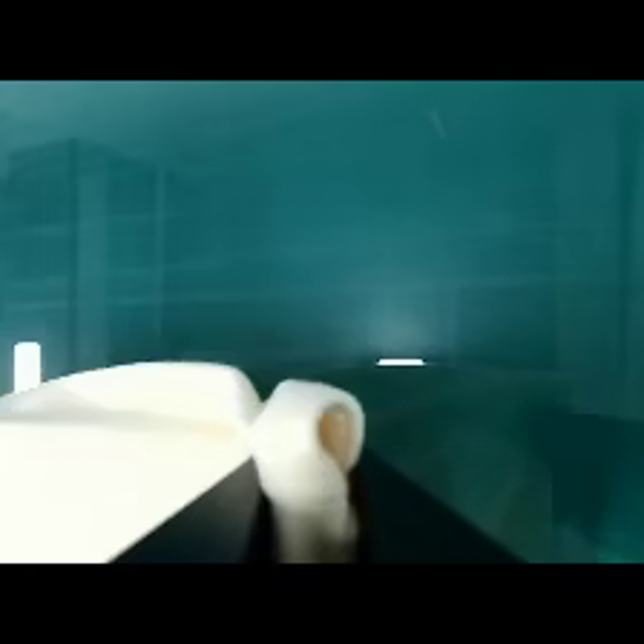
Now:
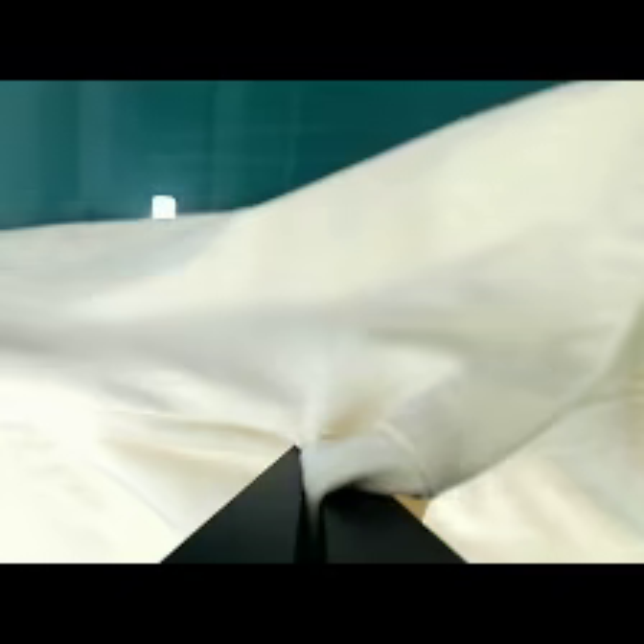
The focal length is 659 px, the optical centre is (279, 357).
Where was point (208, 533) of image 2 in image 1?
on the gripper
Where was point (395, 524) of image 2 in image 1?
on the gripper
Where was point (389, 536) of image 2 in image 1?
on the gripper
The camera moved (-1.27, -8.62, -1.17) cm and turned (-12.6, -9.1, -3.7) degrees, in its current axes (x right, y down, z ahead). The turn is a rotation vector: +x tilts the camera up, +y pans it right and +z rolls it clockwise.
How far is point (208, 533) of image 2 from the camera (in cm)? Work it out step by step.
Same point in image 1: it moves with the camera, so can't triangulate
Estimated depth ~ 11.2 cm
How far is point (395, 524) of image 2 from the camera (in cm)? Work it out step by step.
Same point in image 1: it moves with the camera, so can't triangulate
Estimated depth ~ 12.1 cm
